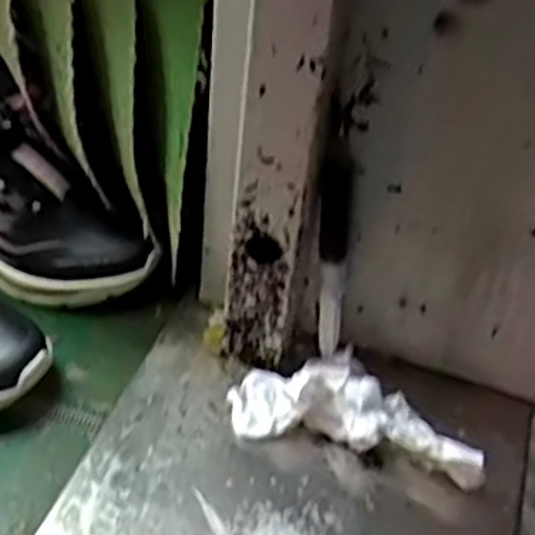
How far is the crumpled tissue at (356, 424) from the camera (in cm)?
47.0
